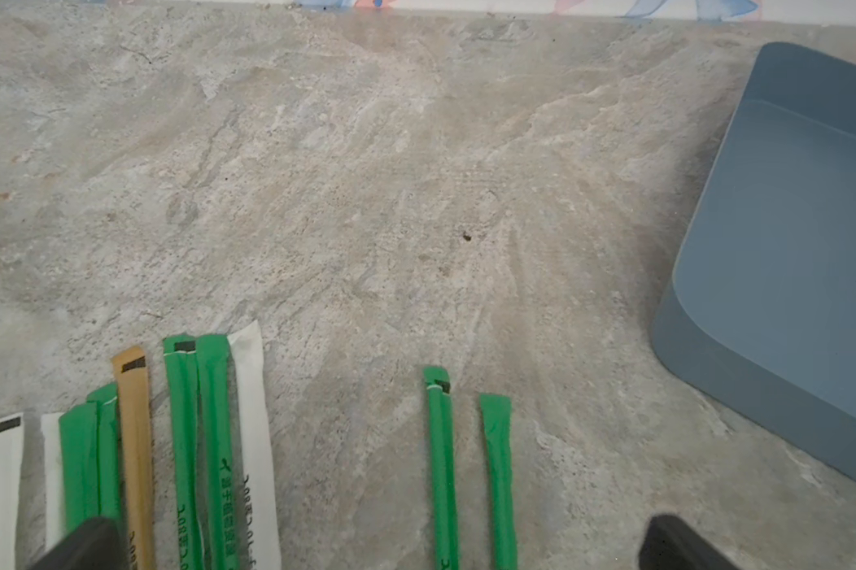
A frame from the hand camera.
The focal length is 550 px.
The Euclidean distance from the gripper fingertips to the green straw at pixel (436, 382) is 15.3 cm.
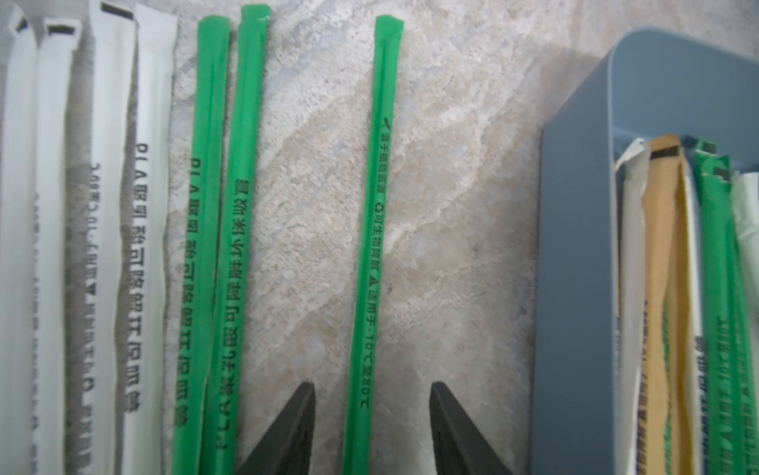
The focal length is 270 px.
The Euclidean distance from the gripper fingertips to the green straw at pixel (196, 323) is 6.9 cm.
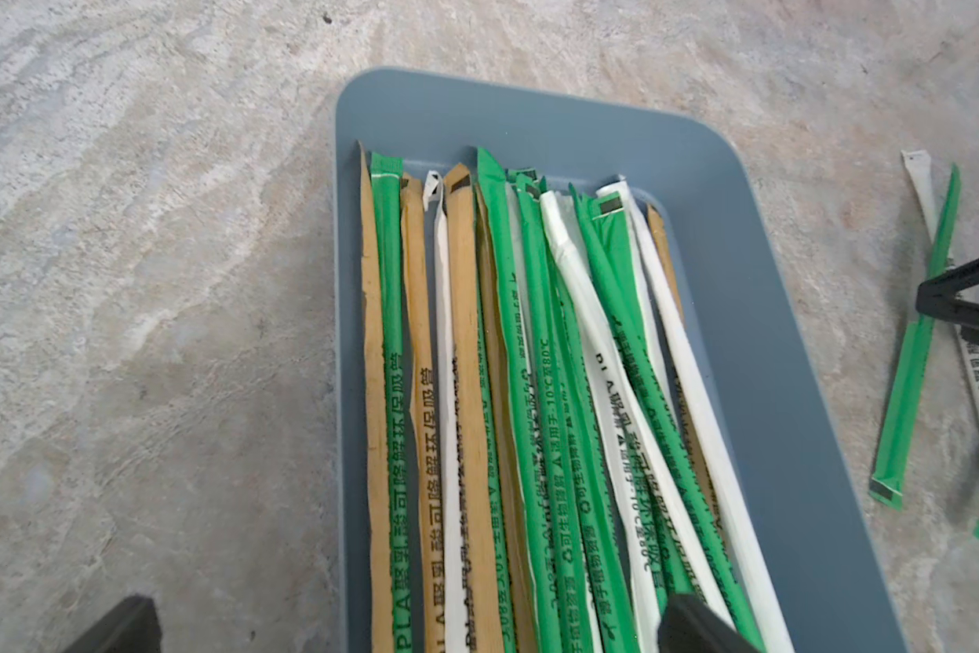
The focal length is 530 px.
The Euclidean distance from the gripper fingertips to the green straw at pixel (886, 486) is 26.8 cm.
